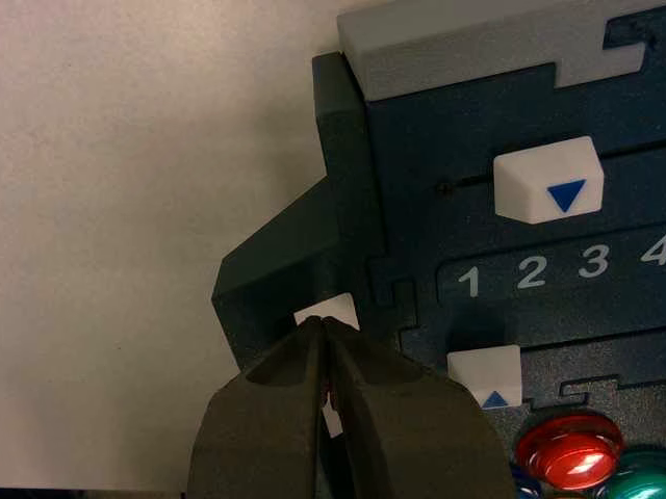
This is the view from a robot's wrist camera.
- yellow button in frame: no
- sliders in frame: yes
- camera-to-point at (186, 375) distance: 25.1 cm
